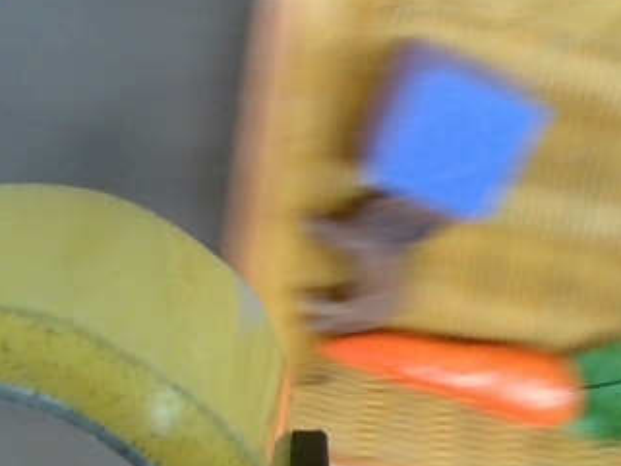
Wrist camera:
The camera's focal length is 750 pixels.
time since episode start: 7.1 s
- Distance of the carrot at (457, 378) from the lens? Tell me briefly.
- I'd estimate 43.4 centimetres.
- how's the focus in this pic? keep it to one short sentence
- it's pretty blurry, with motion blur most obvious in the upper right part.
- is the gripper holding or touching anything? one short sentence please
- it seems to have a roll of yellow tape right up close, but i can't tell for sure if it's gripping it.
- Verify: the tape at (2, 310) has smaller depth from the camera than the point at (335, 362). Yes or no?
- yes
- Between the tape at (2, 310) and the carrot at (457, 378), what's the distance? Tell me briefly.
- Looks like 35.7 centimetres.
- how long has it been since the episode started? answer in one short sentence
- it's been 7.1 seconds since the episode started.
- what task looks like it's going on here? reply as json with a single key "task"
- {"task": "moving a roll of yellow tape at the edge of a woven basket or tray"}
